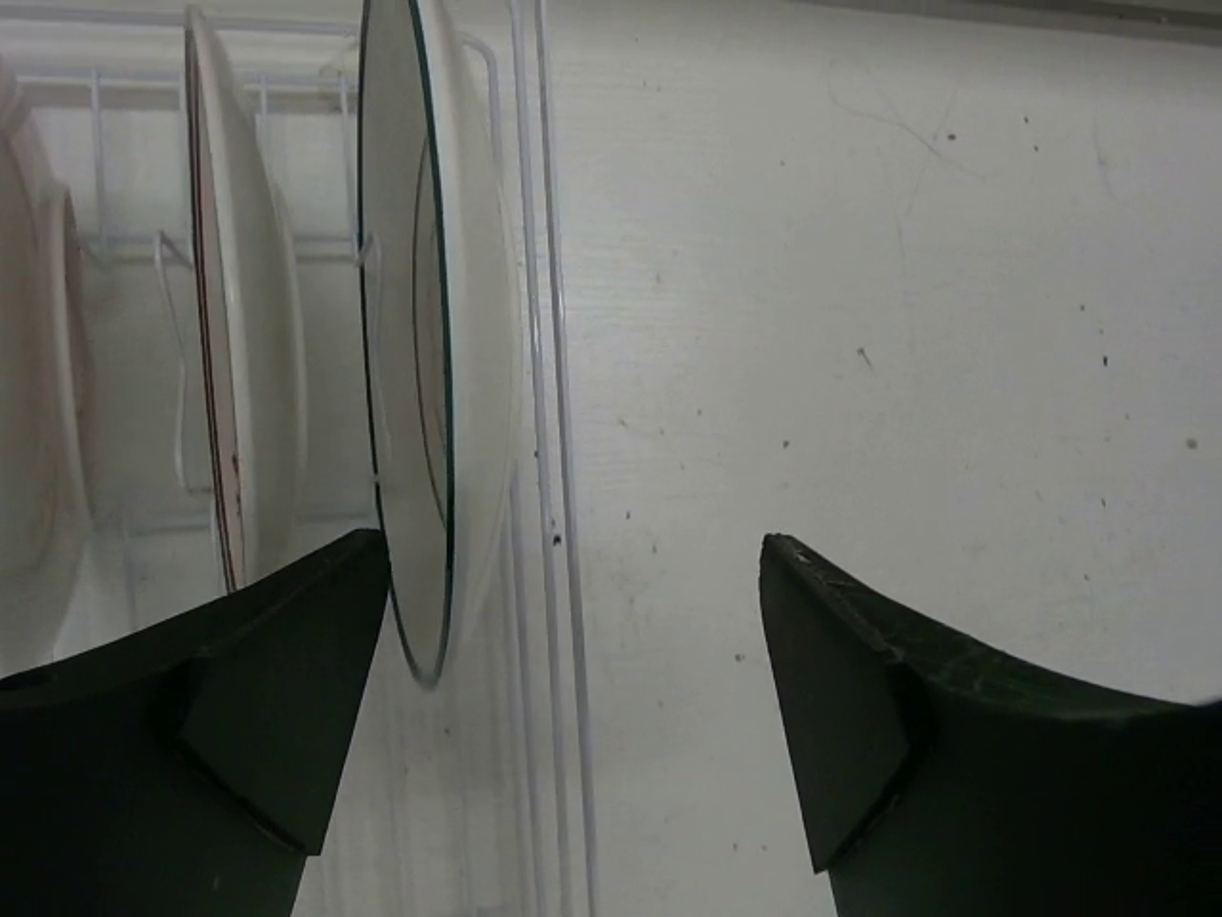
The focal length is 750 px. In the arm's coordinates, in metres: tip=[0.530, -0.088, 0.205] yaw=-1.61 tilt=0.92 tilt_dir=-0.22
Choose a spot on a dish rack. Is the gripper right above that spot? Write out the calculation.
Dish rack: at (464, 810)
Where the gripper would land: (488, 507)
Offset right in the image ~ -0.009 m
Offset up in the image ~ -0.135 m
Image right, in the arm's axes = (cos(yaw), sin(yaw)) = (cos(-1.61), sin(-1.61)) = (-0.039, -0.999)
Image up, in the arm's axes = (-sin(yaw), cos(yaw)) = (0.999, -0.039)
Move = offset right * image right + offset up * image up = -0.009 * (-0.039, -0.999) + (-0.135) * (0.999, -0.039) = (-0.135, 0.014) m
New position = tip + move = (0.530, -0.088) + (-0.135, 0.014) = (0.395, -0.074) m
Distance to move = sqrt((-0.135)**2 + 0.014**2) = 0.136 m
Lined up (within 0.02 m)? 0.136 >= 0.02, so no
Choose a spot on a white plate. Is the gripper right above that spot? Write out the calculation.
White plate: at (243, 268)
Where the gripper would land: (488, 507)
Offset right in the image ~ -0.064 m
Offset up in the image ~ 0.057 m
Image right, in the arm's axes = (cos(yaw), sin(yaw)) = (cos(-1.61), sin(-1.61)) = (-0.039, -0.999)
Image up, in the arm's axes = (-sin(yaw), cos(yaw)) = (0.999, -0.039)
Move = offset right * image right + offset up * image up = -0.064 * (-0.039, -0.999) + 0.057 * (0.999, -0.039) = (0.059, 0.062) m
New position = tip + move = (0.530, -0.088) + (0.059, 0.062) = (0.589, -0.026) m
Distance to move = sqrt(0.059**2 + 0.062**2) = 0.086 m
Lined up (within 0.02 m)? 0.086 >= 0.02, so no
